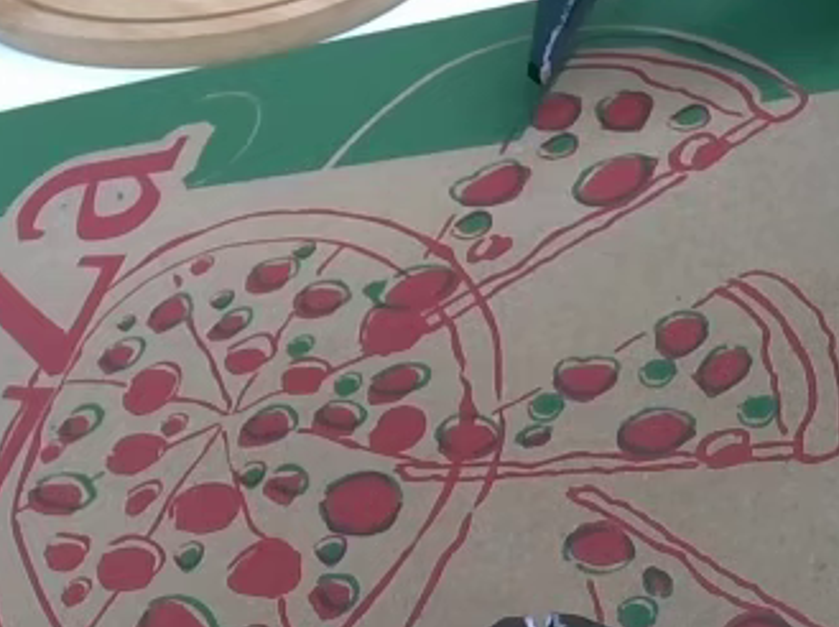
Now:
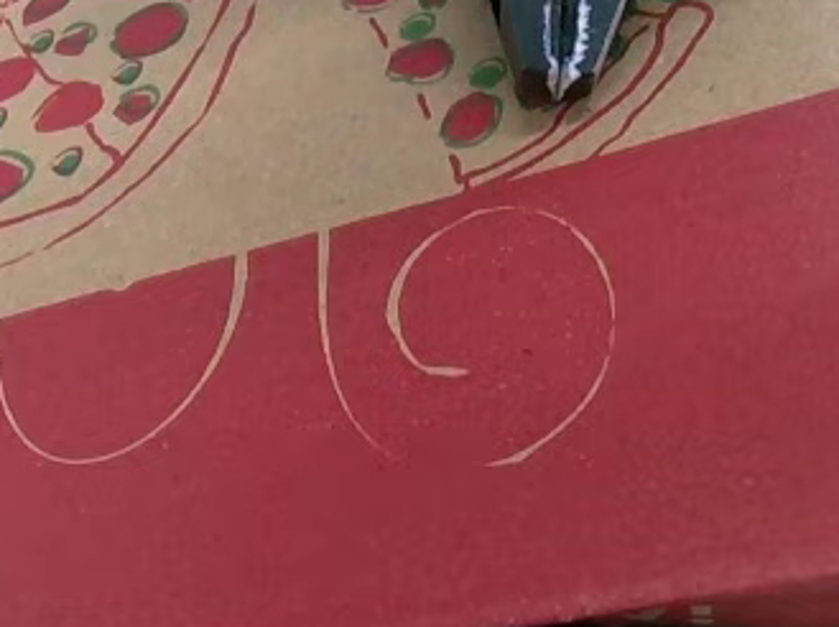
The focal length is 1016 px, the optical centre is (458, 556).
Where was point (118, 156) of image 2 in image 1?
out of view
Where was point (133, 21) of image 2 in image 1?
[347, 485]
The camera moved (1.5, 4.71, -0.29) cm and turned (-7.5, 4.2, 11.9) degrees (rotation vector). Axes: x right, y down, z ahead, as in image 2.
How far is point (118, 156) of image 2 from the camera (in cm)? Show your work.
Match in image 1: out of view, so can't triangulate
Depth ≈ 11.7 cm
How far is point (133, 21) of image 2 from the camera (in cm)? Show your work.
Match in image 1: (347, 485)
Lens distortion: too large to triangulate
Depth ≈ 12.9 cm
